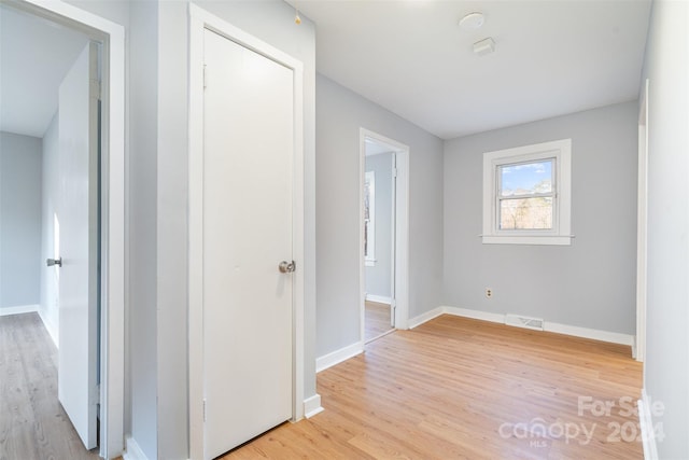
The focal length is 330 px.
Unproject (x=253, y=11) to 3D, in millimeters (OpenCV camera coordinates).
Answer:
(-500, -1202, 1796)

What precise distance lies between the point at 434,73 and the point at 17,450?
371cm

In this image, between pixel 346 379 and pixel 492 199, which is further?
pixel 492 199

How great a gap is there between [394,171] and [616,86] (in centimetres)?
223

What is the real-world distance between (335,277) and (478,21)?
218 centimetres

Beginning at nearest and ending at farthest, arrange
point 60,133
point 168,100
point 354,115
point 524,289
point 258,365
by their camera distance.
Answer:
point 168,100 → point 258,365 → point 60,133 → point 354,115 → point 524,289

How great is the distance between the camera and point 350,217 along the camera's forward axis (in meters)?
3.13

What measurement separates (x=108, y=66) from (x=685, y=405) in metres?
2.66

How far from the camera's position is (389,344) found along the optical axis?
3.45 m

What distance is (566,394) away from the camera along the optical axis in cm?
239

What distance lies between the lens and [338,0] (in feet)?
6.39

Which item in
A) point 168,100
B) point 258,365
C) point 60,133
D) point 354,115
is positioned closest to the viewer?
point 168,100

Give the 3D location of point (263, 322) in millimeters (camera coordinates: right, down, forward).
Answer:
(-458, 522, 1841)

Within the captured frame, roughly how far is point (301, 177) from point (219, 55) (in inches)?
30.4

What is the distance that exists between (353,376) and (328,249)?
1074mm

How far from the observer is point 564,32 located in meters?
2.22

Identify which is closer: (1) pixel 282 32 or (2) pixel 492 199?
(1) pixel 282 32

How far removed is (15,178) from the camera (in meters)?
4.54

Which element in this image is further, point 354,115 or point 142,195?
point 354,115

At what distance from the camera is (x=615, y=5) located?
6.42ft

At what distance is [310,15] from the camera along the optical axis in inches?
81.8

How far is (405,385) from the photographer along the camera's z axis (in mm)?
2533

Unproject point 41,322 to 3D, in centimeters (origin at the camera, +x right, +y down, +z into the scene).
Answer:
(-385, 118, 415)
